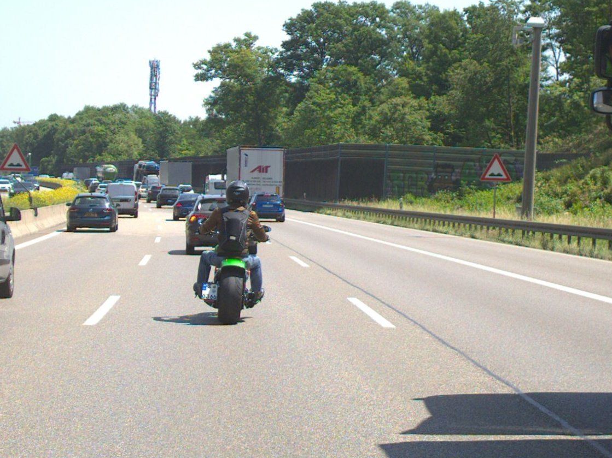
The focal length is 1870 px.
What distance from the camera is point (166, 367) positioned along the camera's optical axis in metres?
16.3

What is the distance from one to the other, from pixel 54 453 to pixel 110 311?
41.3 ft

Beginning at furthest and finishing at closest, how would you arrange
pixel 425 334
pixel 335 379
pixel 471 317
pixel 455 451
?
pixel 471 317, pixel 425 334, pixel 335 379, pixel 455 451

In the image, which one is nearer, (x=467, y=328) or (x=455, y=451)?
(x=455, y=451)

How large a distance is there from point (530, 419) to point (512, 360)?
4.51 m

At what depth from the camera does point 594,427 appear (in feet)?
41.2

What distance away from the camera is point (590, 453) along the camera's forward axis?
36.5 ft

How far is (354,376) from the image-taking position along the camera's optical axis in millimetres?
15757

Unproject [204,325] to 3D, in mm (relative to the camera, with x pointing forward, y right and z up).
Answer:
(21189, -1147, -1090)

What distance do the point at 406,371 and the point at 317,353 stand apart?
174cm

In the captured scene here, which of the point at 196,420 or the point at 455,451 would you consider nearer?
the point at 455,451

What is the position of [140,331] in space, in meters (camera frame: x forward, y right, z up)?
(20.42, -1.80, -1.12)

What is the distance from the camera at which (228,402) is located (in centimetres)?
1364

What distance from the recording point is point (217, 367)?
644 inches

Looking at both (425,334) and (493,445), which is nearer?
(493,445)

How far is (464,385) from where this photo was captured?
15.0 metres

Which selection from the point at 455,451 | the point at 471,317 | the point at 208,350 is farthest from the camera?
the point at 471,317

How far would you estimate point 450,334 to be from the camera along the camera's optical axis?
2040 centimetres

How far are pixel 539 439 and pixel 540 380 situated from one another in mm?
3856

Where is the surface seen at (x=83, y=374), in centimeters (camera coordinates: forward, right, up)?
(1551, -184, -120)

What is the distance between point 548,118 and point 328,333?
4971cm

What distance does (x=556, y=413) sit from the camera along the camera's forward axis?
13.2m

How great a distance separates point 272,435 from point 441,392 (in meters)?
2.99
